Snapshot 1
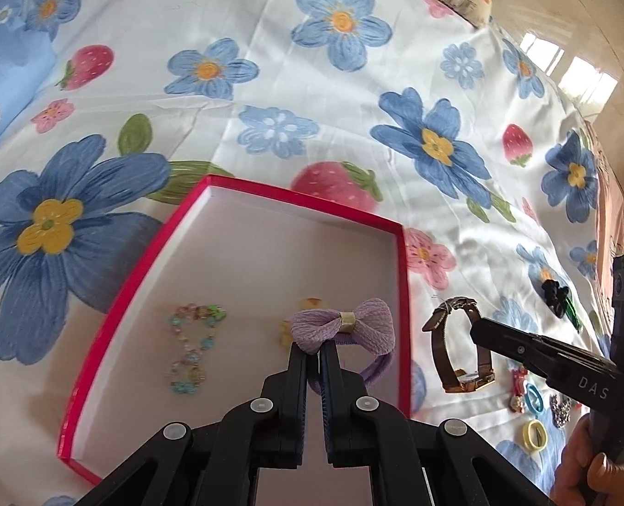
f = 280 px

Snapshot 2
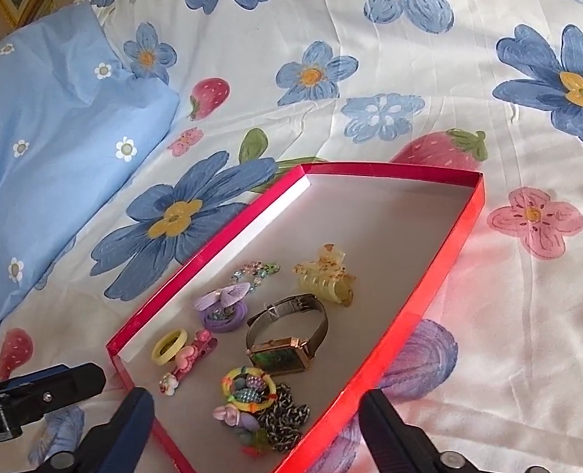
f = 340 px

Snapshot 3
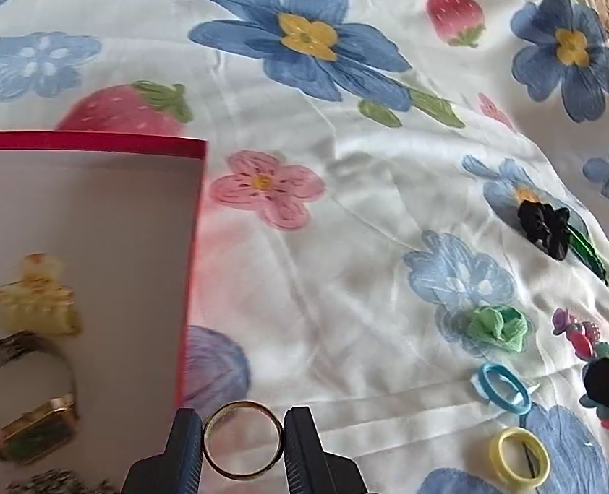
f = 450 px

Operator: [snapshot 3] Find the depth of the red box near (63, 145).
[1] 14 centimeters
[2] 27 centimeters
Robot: [2]
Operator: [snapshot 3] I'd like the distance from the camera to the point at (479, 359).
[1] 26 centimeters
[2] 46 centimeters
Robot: [1]
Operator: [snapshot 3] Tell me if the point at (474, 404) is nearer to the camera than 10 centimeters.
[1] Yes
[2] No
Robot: [2]
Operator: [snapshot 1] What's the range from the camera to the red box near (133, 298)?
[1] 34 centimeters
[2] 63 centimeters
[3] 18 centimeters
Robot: [3]
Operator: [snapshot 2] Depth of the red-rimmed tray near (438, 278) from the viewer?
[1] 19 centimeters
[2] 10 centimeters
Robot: [1]
